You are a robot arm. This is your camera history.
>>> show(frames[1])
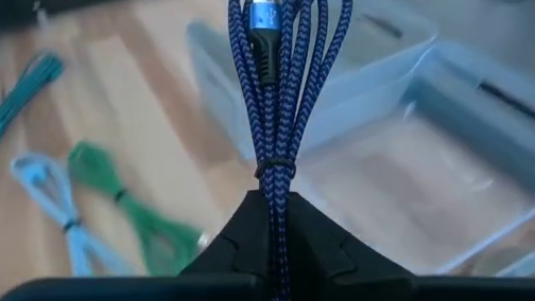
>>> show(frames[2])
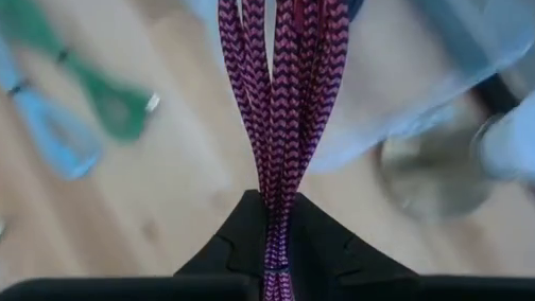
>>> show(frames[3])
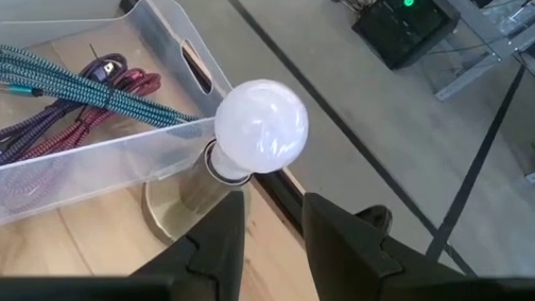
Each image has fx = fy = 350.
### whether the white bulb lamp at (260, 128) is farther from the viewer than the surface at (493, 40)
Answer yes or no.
No.

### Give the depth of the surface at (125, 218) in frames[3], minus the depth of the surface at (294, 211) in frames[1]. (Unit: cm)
18.0 centimetres.

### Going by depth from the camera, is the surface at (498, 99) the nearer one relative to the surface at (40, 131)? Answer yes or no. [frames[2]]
No.

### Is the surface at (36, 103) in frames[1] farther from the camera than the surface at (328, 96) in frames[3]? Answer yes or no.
No.

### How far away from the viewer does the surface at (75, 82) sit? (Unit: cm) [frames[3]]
Approximately 26.1 centimetres.

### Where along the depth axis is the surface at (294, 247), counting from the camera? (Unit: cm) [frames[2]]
Approximately 8.5 centimetres.

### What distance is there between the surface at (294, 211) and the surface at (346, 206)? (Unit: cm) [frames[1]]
Approximately 19.8 centimetres.

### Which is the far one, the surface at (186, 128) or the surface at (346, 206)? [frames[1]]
The surface at (186, 128).

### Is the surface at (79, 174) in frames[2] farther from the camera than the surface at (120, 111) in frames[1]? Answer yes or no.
No.

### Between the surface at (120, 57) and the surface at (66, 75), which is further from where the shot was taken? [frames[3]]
The surface at (120, 57).

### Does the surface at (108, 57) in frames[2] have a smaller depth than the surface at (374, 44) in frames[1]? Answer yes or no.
Yes.

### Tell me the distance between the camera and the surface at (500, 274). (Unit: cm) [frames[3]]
Approximately 200.3 centimetres.

